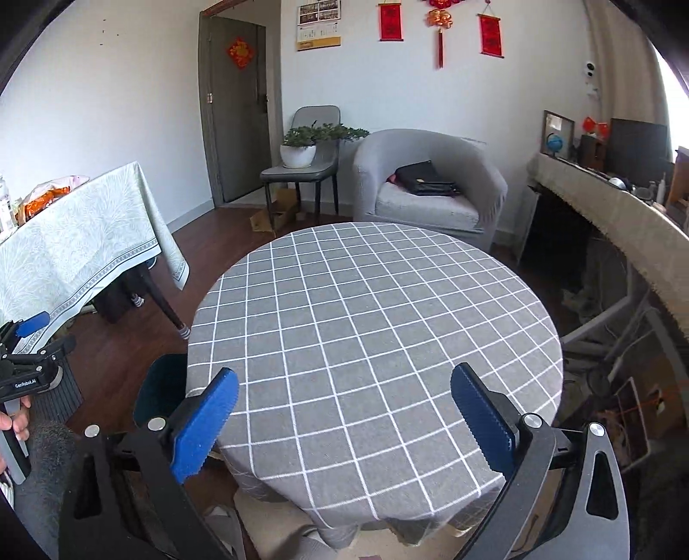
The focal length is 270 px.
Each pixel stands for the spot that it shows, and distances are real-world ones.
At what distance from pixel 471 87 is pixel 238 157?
219.1cm

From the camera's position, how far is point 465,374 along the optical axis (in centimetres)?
9.4

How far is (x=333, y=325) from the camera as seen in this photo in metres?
0.296

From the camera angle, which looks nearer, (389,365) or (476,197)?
(389,365)

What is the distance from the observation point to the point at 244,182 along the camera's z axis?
2.492 metres

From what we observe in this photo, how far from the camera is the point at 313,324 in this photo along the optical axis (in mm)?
297

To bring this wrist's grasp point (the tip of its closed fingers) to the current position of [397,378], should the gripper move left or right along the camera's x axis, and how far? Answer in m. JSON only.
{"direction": "right", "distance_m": 0.050}

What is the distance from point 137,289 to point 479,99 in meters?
2.240

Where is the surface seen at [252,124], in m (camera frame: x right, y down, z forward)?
(-0.959, -1.758, 2.281)

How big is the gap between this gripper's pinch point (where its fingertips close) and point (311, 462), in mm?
108

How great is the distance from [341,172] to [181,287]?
133.8cm

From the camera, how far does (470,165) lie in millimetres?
1135

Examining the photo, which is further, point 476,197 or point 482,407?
point 476,197

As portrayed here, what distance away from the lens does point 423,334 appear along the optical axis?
0.281 metres

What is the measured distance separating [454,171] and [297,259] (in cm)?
124.6

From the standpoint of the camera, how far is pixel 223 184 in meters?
2.254

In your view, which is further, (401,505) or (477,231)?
(477,231)

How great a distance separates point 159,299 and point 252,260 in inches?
24.72

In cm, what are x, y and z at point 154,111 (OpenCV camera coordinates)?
(-145.5, -137.6, 128.3)

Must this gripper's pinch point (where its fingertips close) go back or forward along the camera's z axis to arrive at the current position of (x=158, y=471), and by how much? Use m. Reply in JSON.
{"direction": "back", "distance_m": 0.086}

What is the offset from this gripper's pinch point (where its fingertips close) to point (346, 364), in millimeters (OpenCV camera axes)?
(2, 35, 122)

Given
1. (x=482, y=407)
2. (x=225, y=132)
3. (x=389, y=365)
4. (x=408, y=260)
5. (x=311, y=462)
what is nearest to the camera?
(x=482, y=407)

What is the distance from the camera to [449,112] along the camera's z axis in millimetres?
1242

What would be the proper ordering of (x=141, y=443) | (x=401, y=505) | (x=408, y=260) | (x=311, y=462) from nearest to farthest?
(x=141, y=443)
(x=401, y=505)
(x=311, y=462)
(x=408, y=260)

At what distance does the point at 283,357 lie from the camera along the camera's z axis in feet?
0.848

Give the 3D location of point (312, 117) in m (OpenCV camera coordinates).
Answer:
(-0.206, -1.139, 1.471)

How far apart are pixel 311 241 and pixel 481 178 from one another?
100.8 cm
